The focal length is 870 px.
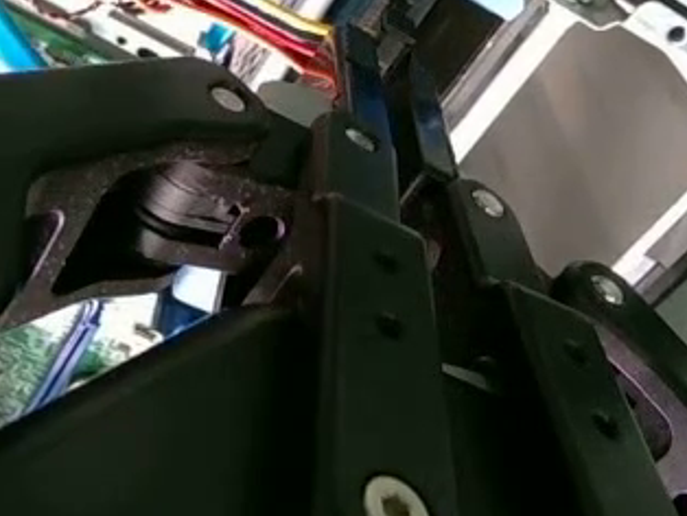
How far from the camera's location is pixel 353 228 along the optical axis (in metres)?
0.096

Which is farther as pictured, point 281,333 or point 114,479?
point 281,333

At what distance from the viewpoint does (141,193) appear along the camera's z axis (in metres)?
0.108

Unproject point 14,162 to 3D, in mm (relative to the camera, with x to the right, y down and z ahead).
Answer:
(-32, -9, 81)

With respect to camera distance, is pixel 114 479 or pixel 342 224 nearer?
pixel 114 479

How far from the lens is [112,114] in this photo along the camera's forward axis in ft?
0.312

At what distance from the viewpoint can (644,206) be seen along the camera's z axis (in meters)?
0.207

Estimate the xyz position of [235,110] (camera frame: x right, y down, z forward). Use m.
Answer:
(-0.014, -0.019, 0.109)

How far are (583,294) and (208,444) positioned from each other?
63mm

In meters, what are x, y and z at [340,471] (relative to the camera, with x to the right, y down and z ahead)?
(0.000, 0.016, 0.068)

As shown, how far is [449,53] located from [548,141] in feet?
0.388

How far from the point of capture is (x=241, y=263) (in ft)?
0.387

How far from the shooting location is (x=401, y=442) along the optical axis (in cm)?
7.4

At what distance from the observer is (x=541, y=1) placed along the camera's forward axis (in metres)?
0.158

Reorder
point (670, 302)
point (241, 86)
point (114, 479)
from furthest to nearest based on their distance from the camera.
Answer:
point (670, 302) > point (241, 86) > point (114, 479)

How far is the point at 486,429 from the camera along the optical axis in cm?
9.2

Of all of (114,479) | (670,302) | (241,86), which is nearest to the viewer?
(114,479)

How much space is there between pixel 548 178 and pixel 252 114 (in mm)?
168

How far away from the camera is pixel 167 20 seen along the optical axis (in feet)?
1.010

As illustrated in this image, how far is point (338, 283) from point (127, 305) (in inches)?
12.07

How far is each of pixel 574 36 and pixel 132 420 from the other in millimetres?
243

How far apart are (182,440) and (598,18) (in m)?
0.117

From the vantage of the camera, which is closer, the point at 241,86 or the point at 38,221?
the point at 38,221
